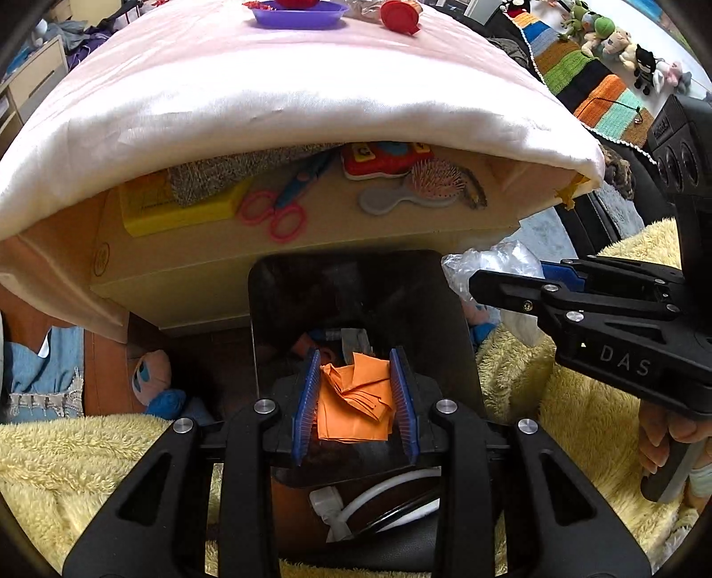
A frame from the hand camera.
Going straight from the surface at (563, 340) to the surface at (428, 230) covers 21.3 cm.
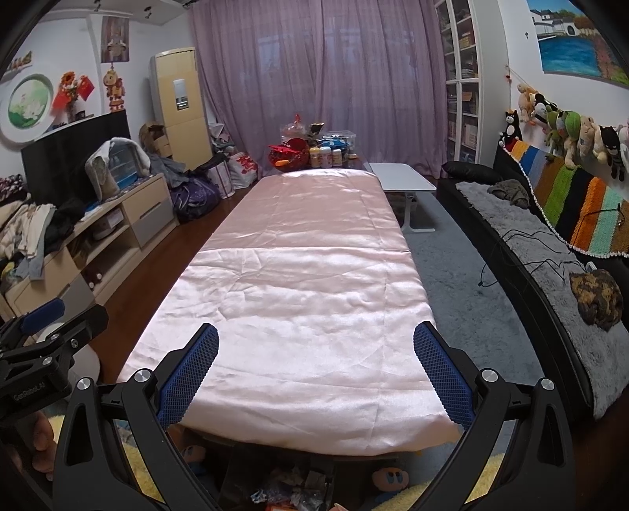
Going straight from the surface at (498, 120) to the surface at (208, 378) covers 223.9 cm.
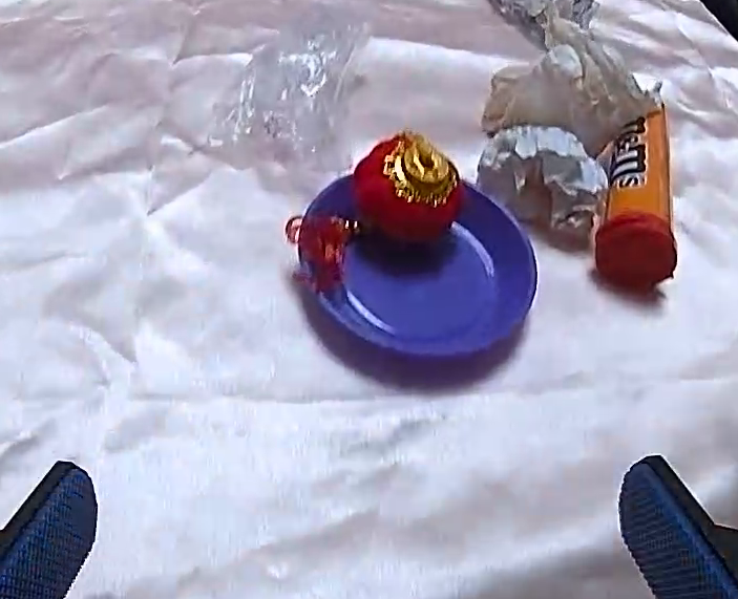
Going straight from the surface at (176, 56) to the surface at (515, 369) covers 19.6 cm.
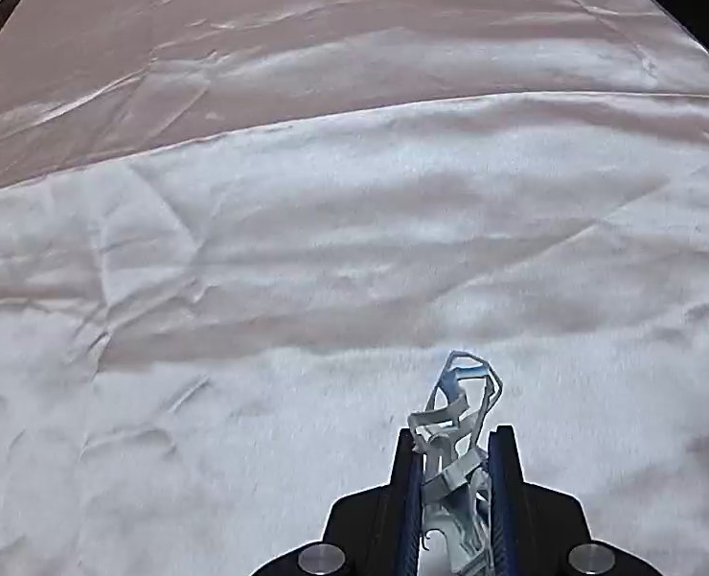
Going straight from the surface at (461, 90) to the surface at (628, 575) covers 27.1 cm.
